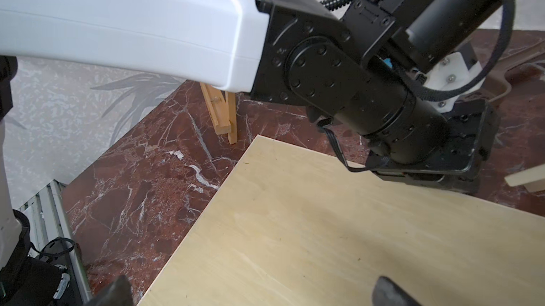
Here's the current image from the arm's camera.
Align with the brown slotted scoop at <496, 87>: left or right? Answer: right
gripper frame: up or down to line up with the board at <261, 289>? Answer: down
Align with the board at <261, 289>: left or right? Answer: right
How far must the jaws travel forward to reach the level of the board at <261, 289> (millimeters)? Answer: 117 mm
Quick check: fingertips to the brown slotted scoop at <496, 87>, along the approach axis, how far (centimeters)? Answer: 25.4 cm
